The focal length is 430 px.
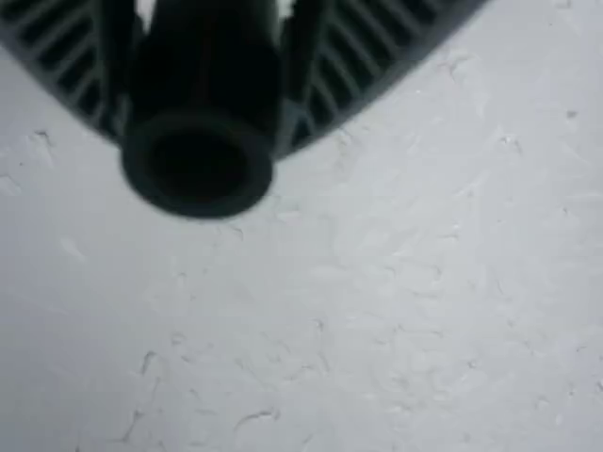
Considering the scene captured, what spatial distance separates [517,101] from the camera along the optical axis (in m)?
0.207

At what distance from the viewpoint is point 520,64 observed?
0.207 m

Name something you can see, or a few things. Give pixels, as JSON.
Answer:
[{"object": "black sleeve", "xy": [198, 141]}]

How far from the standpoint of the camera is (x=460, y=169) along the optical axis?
215 millimetres
